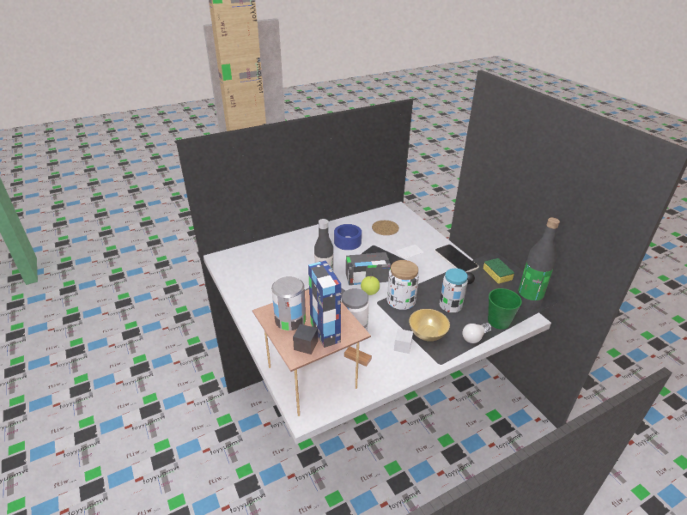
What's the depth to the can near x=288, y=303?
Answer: about 1.07 m
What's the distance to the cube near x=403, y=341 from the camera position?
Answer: about 1.32 m
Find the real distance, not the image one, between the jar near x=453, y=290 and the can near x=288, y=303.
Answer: about 0.56 m
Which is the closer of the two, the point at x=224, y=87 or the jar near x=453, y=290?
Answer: the jar near x=453, y=290
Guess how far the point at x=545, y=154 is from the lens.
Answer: about 1.69 m
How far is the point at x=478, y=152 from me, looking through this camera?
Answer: about 1.98 m
